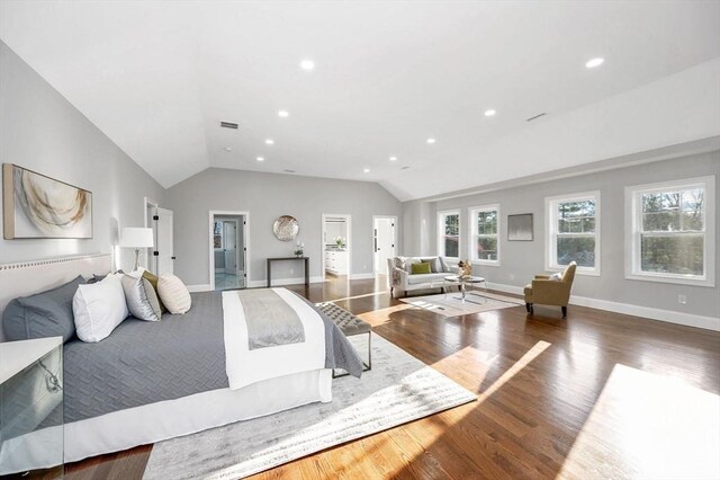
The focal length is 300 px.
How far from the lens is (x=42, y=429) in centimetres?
140

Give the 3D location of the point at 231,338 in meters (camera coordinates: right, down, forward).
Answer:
(-0.89, 0.68, 2.08)

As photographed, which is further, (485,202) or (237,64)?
(485,202)

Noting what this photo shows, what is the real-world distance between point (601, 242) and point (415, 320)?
3596 mm

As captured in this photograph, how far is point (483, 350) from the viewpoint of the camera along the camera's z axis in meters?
3.37

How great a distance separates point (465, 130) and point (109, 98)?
4.48m

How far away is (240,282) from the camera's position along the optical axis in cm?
848

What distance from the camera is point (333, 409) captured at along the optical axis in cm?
225

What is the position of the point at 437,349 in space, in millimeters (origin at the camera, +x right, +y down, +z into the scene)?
(880, 1252, 3416)

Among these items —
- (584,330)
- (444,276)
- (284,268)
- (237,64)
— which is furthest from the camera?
(284,268)

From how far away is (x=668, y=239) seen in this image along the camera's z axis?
4465 millimetres

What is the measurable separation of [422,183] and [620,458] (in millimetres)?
6968

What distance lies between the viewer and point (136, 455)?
181 centimetres

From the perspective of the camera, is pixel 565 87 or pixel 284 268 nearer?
pixel 565 87

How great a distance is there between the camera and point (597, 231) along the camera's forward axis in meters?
5.24

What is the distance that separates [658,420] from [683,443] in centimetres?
23

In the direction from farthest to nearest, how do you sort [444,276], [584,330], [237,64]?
1. [444,276]
2. [584,330]
3. [237,64]

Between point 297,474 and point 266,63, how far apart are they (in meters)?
3.30

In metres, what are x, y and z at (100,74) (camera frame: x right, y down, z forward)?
(-2.15, -1.37, 2.48)

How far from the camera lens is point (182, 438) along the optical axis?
1.95 m

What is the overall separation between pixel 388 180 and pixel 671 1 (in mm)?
6852

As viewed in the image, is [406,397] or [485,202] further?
[485,202]

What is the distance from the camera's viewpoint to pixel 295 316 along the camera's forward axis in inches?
94.3
